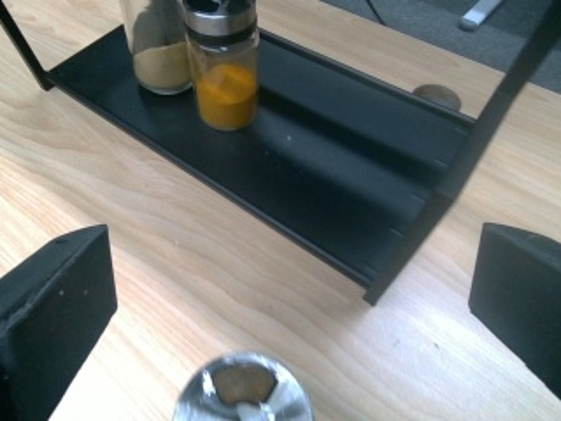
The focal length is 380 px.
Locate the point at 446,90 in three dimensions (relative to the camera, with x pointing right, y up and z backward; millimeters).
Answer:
(181, 132, -430)

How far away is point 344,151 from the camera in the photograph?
0.359m

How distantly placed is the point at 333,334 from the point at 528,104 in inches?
13.15

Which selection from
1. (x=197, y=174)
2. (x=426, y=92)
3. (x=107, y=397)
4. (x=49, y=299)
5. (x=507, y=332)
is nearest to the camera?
(x=49, y=299)

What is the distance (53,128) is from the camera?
0.372m

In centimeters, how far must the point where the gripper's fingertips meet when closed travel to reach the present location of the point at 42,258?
6.3

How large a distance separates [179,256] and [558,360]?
0.859 feet

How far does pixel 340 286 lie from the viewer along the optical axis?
11.56 inches

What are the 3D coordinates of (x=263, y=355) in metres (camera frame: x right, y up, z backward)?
(-0.012, -0.100, -0.263)

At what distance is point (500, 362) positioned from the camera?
0.883 feet

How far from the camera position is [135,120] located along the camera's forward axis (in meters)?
0.368

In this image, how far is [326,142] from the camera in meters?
0.364

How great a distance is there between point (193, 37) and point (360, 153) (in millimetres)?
176

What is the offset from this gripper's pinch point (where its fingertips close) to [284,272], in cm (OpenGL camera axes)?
(0.2, -4.2, -18.5)

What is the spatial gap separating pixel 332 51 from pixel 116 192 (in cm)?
30.0

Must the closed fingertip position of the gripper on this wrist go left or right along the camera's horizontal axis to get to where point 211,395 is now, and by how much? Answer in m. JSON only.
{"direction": "left", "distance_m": 0.028}

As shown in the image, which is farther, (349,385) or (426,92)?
(426,92)

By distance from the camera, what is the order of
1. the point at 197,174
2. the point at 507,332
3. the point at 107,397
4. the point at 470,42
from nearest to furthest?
the point at 507,332 < the point at 107,397 < the point at 197,174 < the point at 470,42

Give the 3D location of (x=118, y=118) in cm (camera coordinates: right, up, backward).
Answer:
(-16.2, 9.2, -37.0)

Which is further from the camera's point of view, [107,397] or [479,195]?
[479,195]

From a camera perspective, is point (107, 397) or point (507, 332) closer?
point (507, 332)

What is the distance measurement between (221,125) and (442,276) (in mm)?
232

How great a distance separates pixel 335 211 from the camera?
0.322 m

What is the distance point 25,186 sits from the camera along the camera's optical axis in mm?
331

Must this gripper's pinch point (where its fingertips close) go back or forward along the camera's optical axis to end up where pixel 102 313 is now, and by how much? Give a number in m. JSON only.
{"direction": "back", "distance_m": 0.030}

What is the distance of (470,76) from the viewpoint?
0.446m

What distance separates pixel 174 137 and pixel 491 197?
0.961 ft
